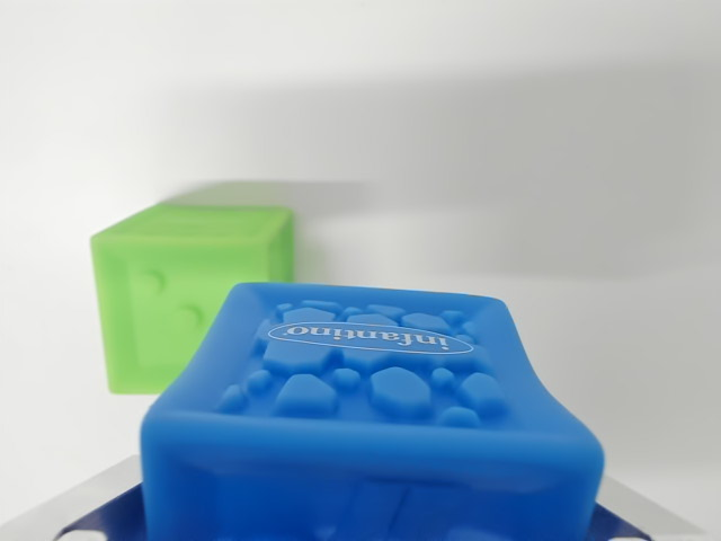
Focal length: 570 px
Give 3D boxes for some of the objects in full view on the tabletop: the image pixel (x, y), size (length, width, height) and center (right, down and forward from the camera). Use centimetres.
green rubber block: [163, 273]; [5.7, 5.6, 5.1]; [-5.5, 0.8, 21.0] cm

